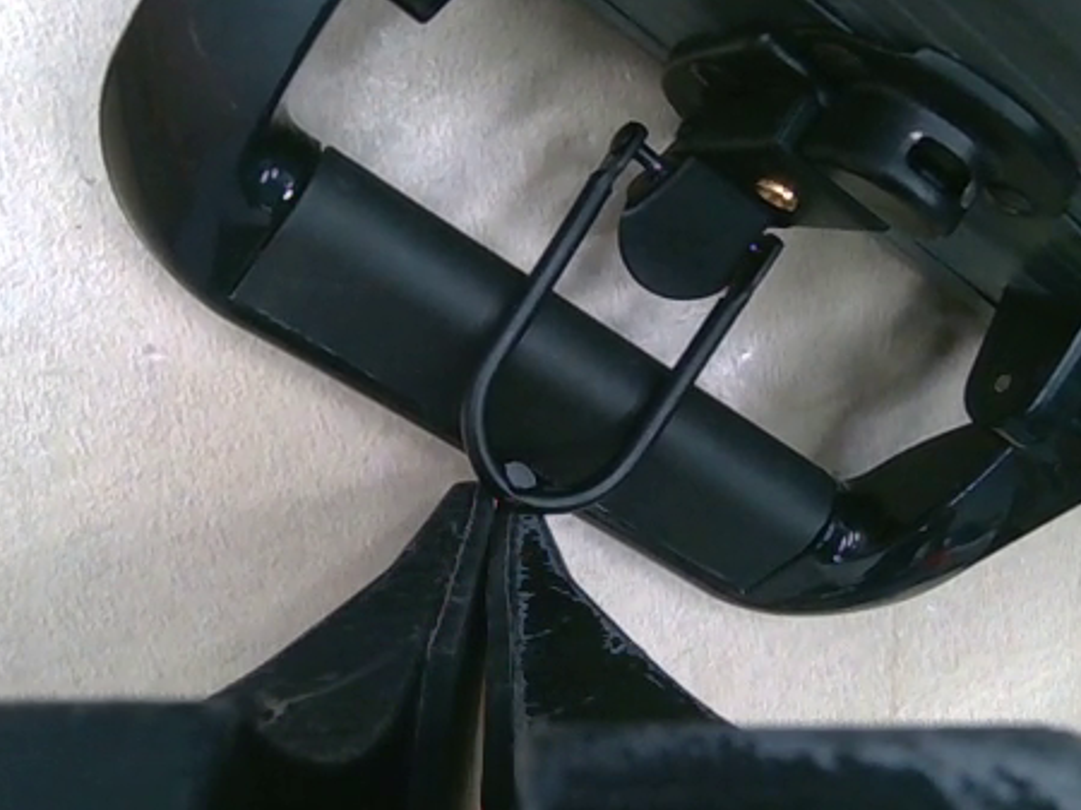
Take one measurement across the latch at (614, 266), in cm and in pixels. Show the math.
True size ≈ 6.3 cm
Edge pixels: (493, 486), (742, 36)
Size in pixels = sqrt((742 - 493)^2 + (486 - 36)^2) = 514 px
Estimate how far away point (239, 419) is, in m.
0.147
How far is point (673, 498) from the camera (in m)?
0.148
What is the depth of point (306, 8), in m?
0.109
